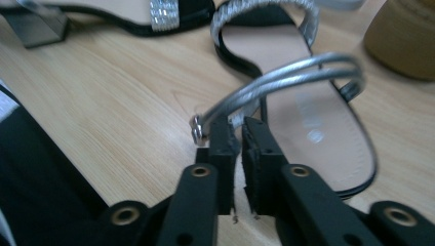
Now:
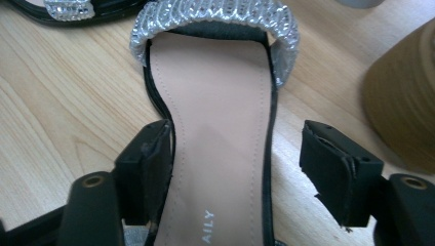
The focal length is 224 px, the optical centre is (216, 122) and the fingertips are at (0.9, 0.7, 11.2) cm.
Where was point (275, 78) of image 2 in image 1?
[307, 40]
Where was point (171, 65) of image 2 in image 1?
[237, 40]
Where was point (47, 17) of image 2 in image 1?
[147, 29]
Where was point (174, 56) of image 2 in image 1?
[238, 36]
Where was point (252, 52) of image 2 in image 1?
[287, 29]
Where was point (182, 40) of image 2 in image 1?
[240, 28]
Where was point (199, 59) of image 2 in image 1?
[254, 36]
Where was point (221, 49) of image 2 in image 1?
[267, 30]
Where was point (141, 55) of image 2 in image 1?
[216, 37]
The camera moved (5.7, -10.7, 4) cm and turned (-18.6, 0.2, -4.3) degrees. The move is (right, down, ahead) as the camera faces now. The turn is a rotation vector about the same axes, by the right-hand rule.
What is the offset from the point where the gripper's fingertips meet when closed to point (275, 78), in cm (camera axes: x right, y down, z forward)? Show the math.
Same point in image 1: (307, 40)
Lens distortion: small
Without the rotation = (307, 40) rotated by (18.6, -0.2, 4.3) degrees = (334, -48)
Parallax in y = -48 - 78 = -126 px
Pixels from centre = -48 - 122 = -170 px
Depth = (focal length * move down - pixels from centre * move ahead) / parallax = (224 * (-10.7) - (-170) * 4) / (-126) = (-2396.8 - (-680)) / (-126) = -1716.8 / (-126) = 13.6 cm
Right of the camera = (x - centre x) * depth / focal length = (275 - 216) * 13.6 / 224 = 3.6 cm
Down from the camera = (y - centre y) * depth / focal length = (78 - 122) * 13.6 / 224 = -2.7 cm
From the fingertips = (right, down, depth) - fingertips = (3.6, -2.7, 13.6) - (0.9, 0.7, 11.2) = (2.7, -3.4, 2.4) cm
Between the fingers? no
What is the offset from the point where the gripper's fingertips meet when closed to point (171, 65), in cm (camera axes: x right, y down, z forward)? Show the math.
Same point in image 1: (237, 40)
Lens distortion: small
Without the rotation = (237, 40) rotated by (18.6, -0.2, 4.3) degrees = (251, -55)
Parallax in y = -55 - 65 = -120 px
Pixels from centre = -55 - 122 = -177 px
Depth = (focal length * move down - pixels from centre * move ahead) / parallax = (224 * (-10.7) - (-177) * 4) / (-120) = (-2396.8 - (-708)) / (-120) = -1688.8 / (-120) = 14.1 cm
Right of the camera = (x - centre x) * depth / focal length = (171 - 216) * 14.1 / 224 = -2.8 cm
Down from the camera = (y - centre y) * depth / focal length = (65 - 122) * 14.1 / 224 = -3.6 cm
From the fingertips = (right, down, depth) - fingertips = (-2.8, -3.6, 14.1) - (0.9, 0.7, 11.2) = (-3.7, -4.3, 2.9) cm
Between the fingers? no
